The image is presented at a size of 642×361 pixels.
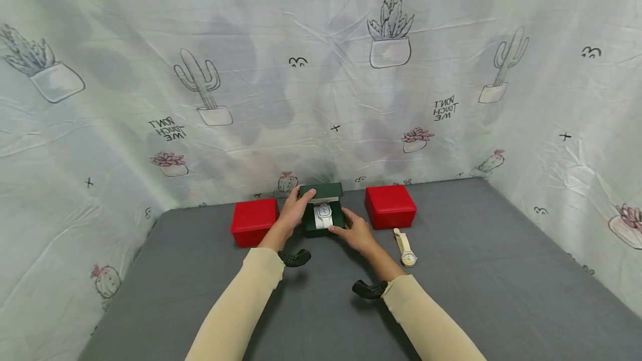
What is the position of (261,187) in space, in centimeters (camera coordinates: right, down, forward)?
(-18.2, 2.4, 68.0)

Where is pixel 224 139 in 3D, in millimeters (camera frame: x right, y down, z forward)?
(-230, -104, 540)

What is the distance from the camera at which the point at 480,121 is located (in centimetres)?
59.0

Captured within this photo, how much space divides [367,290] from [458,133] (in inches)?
19.03

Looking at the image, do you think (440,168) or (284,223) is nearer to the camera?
(284,223)

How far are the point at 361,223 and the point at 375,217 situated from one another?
61mm

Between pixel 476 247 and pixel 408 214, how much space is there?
17.4 centimetres

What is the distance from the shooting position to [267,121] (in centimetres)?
52.2

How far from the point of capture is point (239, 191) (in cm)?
67.9

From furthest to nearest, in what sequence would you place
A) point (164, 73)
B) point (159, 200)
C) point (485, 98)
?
point (159, 200)
point (485, 98)
point (164, 73)

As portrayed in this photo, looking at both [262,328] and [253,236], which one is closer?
[262,328]

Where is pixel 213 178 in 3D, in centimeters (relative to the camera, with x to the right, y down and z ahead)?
(-29.8, -0.7, 62.8)

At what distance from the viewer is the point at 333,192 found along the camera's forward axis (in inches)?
22.30

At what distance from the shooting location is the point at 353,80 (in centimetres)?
48.1

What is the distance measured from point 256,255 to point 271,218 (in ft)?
0.522

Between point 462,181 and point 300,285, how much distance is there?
0.617m

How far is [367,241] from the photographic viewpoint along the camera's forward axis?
491mm

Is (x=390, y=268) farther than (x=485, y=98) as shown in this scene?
No

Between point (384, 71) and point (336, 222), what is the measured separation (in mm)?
396

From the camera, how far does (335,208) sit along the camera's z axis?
63.6 centimetres

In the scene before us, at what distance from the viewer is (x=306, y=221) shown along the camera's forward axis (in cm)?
58.7

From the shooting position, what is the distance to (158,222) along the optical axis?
647 mm

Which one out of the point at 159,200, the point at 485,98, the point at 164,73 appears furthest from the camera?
the point at 159,200
